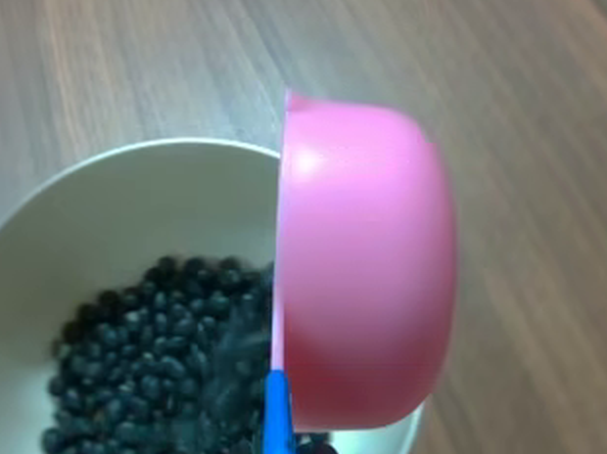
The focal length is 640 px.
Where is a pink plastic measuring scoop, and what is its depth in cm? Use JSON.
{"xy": [367, 224], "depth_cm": 12.2}
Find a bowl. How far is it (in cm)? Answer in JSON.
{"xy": [171, 196], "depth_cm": 27.7}
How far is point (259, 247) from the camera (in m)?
0.291
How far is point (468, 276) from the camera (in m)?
0.343
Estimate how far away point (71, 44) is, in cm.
41.9
